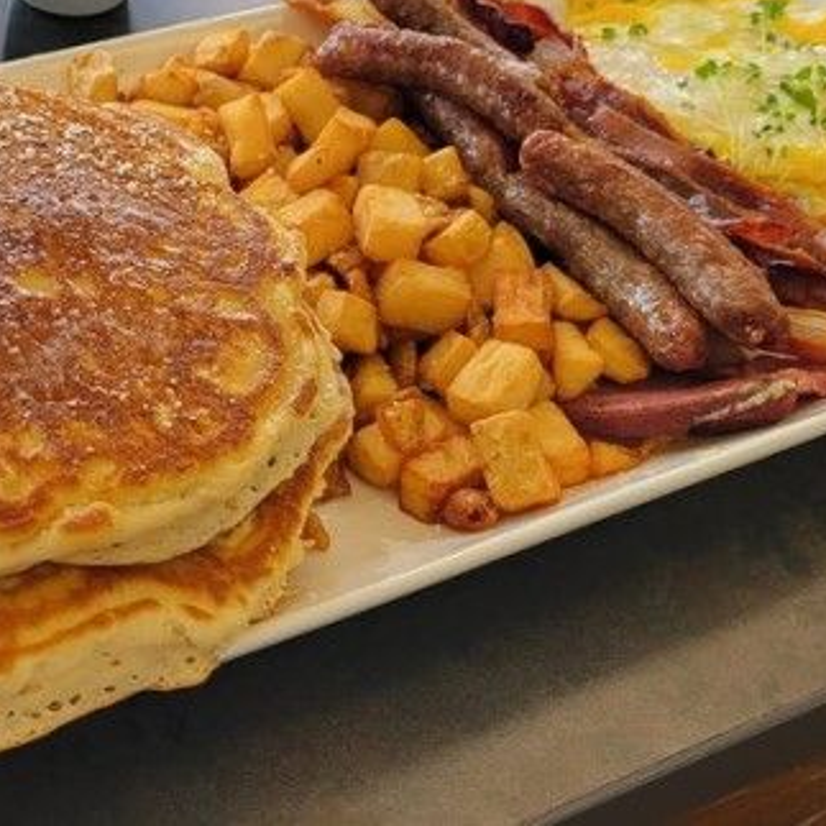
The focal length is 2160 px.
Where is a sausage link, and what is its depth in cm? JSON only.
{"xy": [579, 244], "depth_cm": 54.4}
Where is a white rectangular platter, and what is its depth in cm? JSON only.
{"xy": [359, 522], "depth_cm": 48.5}
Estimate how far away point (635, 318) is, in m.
0.53
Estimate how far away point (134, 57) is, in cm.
59.1
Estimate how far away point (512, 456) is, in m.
0.49
